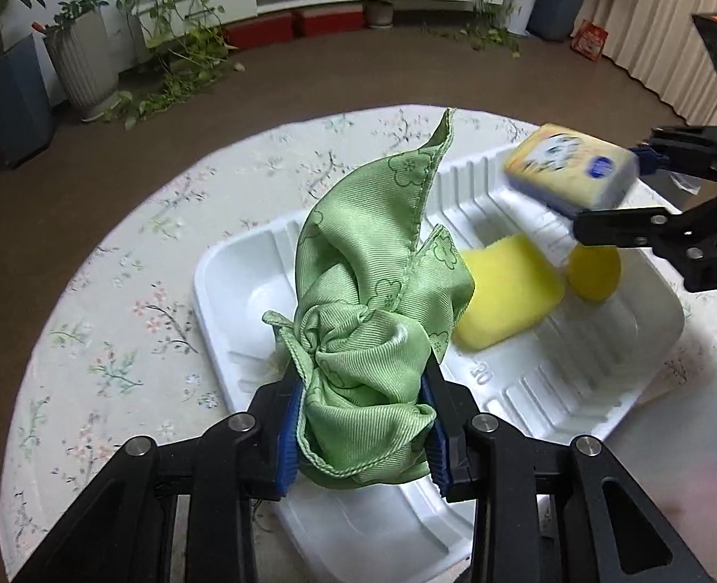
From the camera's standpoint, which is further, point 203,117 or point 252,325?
point 203,117

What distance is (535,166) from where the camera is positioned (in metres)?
0.18

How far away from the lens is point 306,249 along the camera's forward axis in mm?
119

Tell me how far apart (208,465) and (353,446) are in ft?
0.14

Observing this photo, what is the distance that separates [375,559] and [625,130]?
1.92 meters

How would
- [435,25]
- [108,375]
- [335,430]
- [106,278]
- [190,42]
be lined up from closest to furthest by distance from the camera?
[335,430] → [108,375] → [106,278] → [190,42] → [435,25]

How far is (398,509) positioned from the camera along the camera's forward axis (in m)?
0.15

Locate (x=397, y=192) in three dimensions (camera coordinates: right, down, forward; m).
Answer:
(0.013, -0.032, 0.112)

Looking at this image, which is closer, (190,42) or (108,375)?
(108,375)

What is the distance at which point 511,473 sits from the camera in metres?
0.06

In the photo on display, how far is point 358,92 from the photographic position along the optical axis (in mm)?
1145

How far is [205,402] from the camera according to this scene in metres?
0.17

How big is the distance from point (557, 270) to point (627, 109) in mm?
2072

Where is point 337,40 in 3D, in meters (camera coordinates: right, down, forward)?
(-0.107, -1.230, 1.411)

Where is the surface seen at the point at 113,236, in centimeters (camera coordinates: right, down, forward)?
(-18.9, -3.9, 22.1)

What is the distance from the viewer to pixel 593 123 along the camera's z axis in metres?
1.20

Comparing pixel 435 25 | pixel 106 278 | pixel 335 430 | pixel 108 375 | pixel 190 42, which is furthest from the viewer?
pixel 435 25

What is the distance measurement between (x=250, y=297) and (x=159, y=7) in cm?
145.1

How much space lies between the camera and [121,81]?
117.3 centimetres

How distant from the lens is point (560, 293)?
19.0 centimetres

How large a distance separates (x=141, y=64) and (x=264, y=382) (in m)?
1.77

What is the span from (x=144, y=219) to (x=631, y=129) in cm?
200.2
